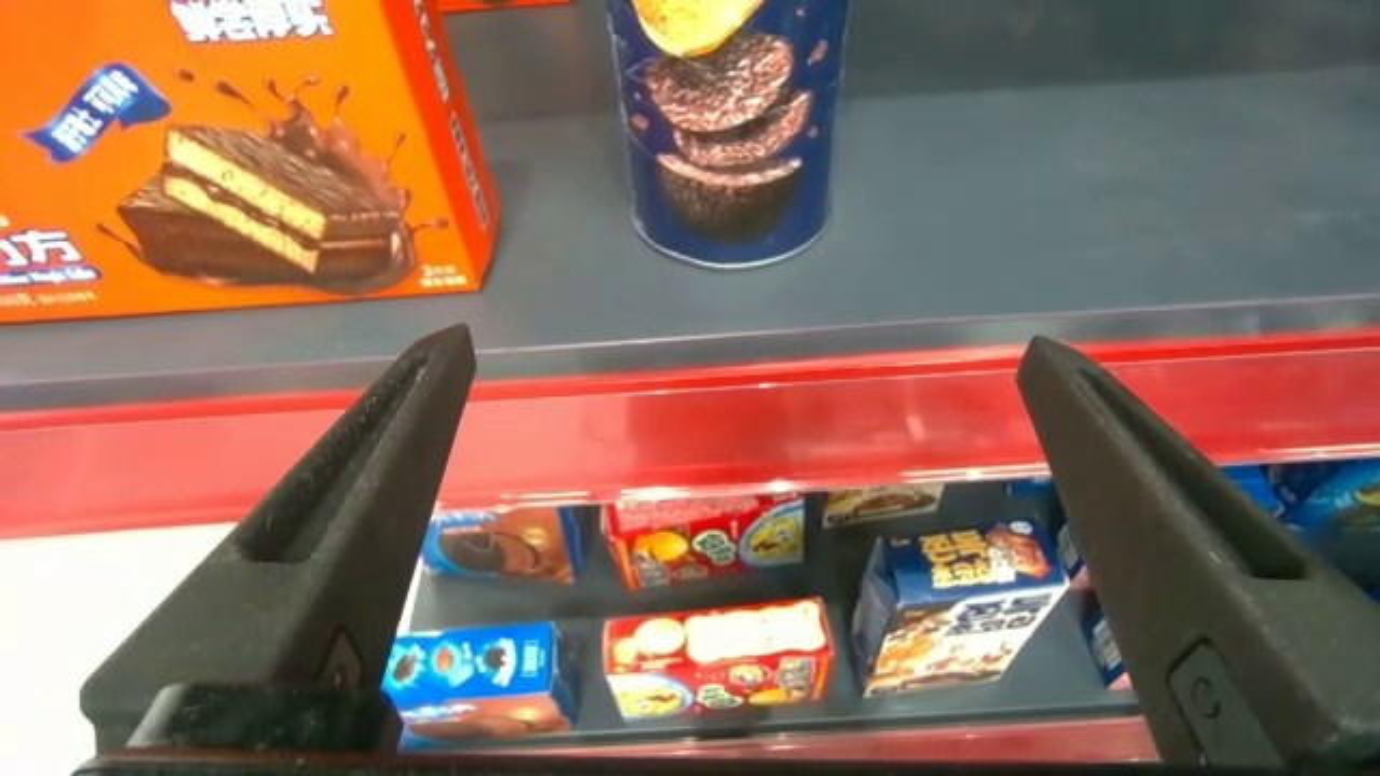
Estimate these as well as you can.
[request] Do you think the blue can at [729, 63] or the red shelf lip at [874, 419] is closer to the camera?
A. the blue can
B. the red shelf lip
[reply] A.
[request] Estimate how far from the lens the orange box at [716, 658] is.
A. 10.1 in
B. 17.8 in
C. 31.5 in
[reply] B.
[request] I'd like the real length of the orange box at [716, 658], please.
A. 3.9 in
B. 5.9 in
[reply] B.
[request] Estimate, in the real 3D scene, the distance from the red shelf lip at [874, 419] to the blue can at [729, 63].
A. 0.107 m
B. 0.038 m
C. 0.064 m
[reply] A.
